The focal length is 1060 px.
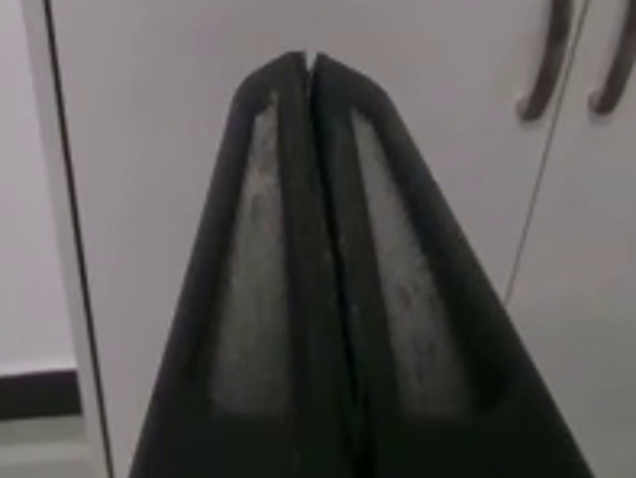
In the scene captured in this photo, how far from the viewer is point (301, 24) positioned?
18.69 inches

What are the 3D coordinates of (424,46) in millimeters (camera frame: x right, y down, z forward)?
(49, -91, 500)

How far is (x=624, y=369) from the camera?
2.405 feet

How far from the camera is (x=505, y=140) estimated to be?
557 millimetres

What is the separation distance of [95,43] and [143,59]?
0.02m

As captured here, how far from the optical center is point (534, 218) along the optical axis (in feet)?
1.99

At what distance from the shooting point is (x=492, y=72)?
1.709 ft

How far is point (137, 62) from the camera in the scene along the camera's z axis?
46.7 centimetres

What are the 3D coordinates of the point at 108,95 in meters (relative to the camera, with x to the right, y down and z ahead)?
(-0.097, -0.066, 0.477)

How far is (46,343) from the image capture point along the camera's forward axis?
104.8 cm

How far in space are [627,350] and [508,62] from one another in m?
0.28

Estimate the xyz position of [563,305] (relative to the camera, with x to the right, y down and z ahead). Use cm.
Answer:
(14.8, 3.9, 67.1)

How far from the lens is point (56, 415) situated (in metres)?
1.11

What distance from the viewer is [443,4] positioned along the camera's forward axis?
485 mm
